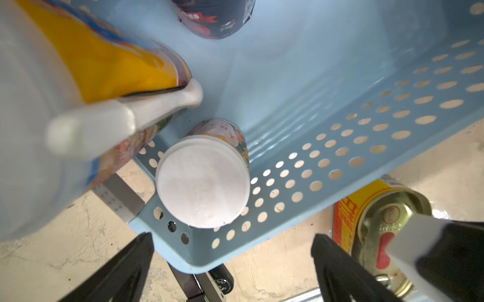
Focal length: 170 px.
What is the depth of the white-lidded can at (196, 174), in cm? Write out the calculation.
Real size ≈ 6.2 cm
Endpoints: (155, 179), (248, 170)
Size in pixels = sqrt((248 - 155)^2 + (179 - 170)^2) = 93 px
Depth = focal length * real size / size in pixels = 170 * 6.2 / 93 = 11.3 cm
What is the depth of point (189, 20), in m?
0.113
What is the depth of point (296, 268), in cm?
23.7
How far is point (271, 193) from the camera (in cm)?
14.4
